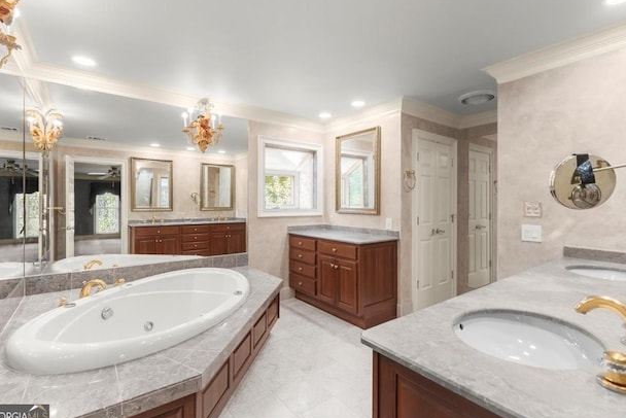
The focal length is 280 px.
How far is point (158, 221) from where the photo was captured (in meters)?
2.79

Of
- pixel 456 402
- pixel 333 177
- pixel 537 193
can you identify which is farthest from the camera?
pixel 333 177

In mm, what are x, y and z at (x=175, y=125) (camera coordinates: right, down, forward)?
(-1411, -862, 2914)

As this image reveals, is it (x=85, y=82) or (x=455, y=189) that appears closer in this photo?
(x=85, y=82)

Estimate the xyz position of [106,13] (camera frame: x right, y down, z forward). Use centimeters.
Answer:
(-123, -116, 168)

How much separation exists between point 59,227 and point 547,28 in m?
3.76

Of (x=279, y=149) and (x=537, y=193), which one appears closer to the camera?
(x=537, y=193)

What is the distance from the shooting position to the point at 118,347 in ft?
4.12

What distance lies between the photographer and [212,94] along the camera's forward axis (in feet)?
9.61

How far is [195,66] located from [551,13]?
2491 mm

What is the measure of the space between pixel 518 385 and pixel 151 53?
107 inches

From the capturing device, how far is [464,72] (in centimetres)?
249

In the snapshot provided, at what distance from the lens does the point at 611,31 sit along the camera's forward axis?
6.07 ft

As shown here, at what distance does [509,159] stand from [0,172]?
3365 millimetres

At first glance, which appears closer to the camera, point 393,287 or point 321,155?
point 393,287

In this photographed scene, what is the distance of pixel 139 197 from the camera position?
2.70 metres

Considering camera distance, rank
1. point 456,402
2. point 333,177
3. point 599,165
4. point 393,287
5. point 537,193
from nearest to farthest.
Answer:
point 456,402
point 599,165
point 537,193
point 393,287
point 333,177

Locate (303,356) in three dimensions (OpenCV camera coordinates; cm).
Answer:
(-8, 122, 236)

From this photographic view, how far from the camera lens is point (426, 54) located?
2182 millimetres

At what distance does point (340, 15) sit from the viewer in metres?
1.72

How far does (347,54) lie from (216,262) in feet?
7.73

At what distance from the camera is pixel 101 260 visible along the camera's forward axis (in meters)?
2.47

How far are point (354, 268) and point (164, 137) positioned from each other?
92.6 inches
